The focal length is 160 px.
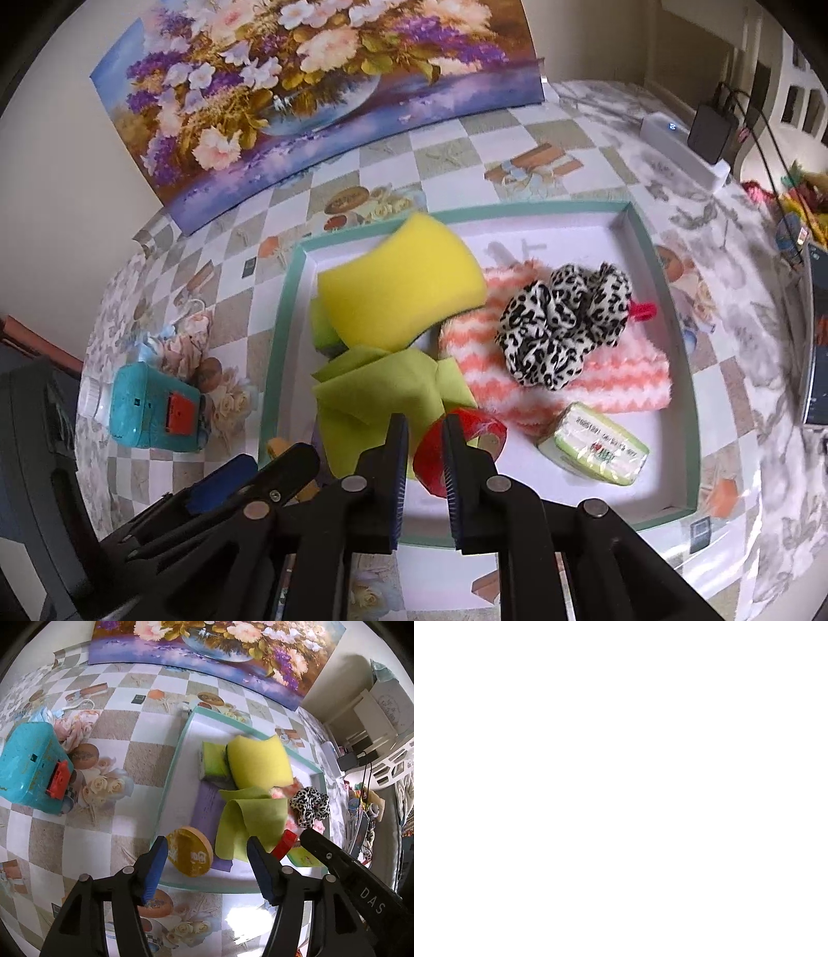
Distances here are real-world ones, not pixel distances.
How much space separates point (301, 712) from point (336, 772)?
0.232 meters

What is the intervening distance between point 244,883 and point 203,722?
242 millimetres

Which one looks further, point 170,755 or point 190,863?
point 170,755

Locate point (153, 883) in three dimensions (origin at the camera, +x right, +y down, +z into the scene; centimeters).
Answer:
(-3.0, 4.9, 7.9)

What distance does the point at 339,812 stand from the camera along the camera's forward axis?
317 millimetres

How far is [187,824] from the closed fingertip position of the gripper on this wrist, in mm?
56

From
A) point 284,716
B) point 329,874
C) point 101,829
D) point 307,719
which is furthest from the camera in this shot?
point 307,719

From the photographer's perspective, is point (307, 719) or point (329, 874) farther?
point (307, 719)

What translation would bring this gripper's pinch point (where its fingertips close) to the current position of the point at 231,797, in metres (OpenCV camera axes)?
(0.025, -0.035, 0.025)

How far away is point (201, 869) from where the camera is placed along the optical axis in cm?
12.5

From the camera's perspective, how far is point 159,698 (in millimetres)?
226

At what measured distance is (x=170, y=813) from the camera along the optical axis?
0.179 m

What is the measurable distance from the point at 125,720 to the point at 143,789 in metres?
0.117

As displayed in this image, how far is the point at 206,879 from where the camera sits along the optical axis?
0.558 feet

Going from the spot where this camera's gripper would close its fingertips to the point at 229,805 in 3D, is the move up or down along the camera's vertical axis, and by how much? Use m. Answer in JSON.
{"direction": "up", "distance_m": 0.028}

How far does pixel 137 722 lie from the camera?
200 mm

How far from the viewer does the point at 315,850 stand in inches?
4.21

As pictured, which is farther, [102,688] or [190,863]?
[102,688]

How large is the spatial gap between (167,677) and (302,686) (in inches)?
14.15

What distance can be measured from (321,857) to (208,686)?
1.149ft

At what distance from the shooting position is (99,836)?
0.146 m

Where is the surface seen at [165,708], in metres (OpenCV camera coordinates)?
(-0.066, -0.147, 0.224)

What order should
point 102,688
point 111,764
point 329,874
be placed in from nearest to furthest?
1. point 329,874
2. point 111,764
3. point 102,688

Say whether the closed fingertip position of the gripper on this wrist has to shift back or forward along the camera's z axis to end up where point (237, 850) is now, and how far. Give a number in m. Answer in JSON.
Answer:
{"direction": "forward", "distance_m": 0.031}

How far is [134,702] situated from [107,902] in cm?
28.9

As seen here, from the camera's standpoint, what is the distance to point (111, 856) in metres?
0.145

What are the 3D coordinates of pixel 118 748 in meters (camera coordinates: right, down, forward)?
(-0.117, -0.067, 0.181)
